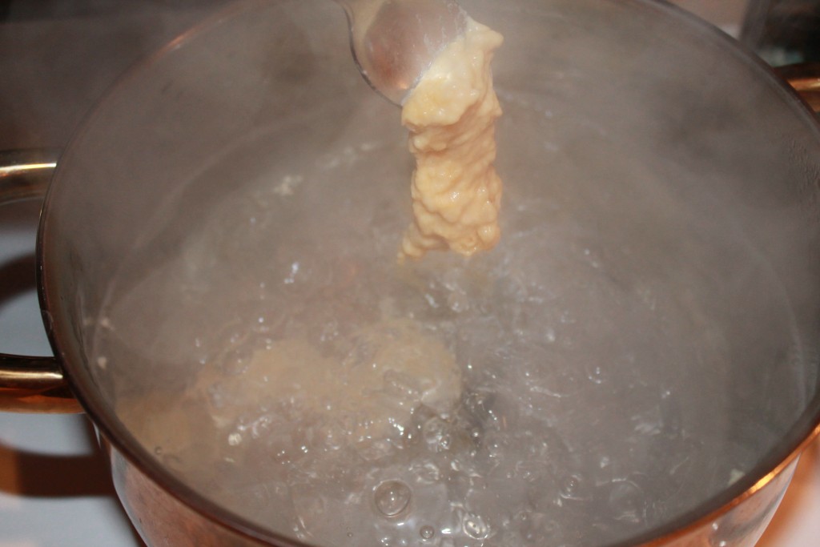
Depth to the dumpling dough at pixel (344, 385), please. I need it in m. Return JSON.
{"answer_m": 0.364}
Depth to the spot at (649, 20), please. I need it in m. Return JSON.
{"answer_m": 0.370}
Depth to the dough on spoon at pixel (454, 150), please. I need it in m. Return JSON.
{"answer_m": 0.334}
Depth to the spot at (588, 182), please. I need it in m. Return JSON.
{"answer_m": 0.431}
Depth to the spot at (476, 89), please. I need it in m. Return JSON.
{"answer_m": 0.318}
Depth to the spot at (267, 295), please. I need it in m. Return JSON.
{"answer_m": 0.398}
